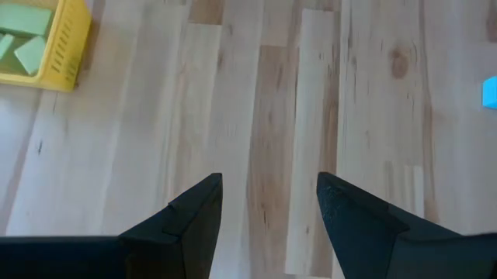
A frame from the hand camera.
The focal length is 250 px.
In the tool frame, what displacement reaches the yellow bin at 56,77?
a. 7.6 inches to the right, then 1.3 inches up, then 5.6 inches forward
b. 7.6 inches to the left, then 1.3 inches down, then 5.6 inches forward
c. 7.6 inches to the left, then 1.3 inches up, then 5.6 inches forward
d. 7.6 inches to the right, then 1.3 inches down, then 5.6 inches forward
c
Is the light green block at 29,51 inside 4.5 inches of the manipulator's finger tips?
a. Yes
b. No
b
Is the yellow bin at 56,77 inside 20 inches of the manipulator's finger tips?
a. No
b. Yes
b
